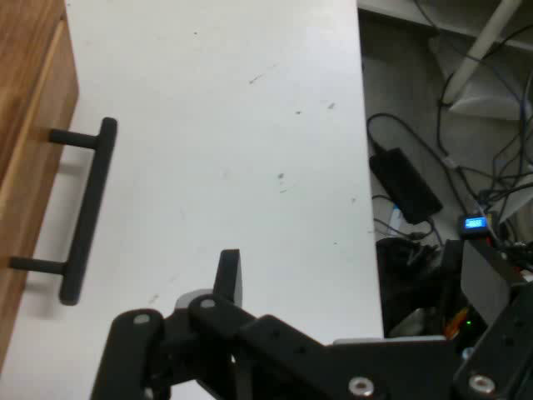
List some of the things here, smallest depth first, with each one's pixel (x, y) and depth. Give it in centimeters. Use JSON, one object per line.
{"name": "wooden drawer", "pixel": [26, 185], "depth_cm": 40.4}
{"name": "small blue digital display", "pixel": [476, 222], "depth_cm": 89.3}
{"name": "black power adapter", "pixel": [416, 202], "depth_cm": 133.8}

